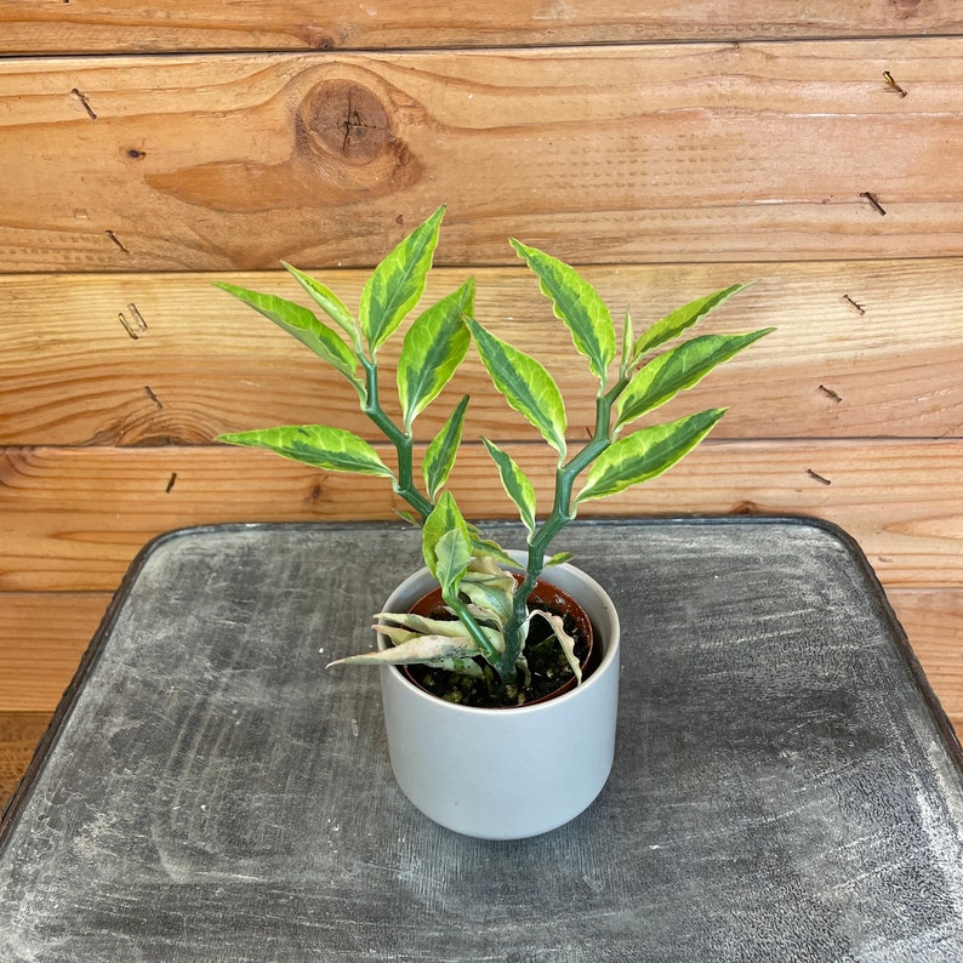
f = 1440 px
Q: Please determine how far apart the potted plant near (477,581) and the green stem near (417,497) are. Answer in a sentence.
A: That's roughly 4.2 centimeters.
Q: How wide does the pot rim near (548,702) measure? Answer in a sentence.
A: It's about 9.1 centimeters across.
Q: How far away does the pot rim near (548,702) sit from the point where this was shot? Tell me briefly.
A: Roughly 55.7 centimeters from the viewpoint.
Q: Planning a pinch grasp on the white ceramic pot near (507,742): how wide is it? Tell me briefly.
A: Best guess: 9.7 centimeters.
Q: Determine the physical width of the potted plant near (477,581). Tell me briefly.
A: Looks like 18.9 centimeters.
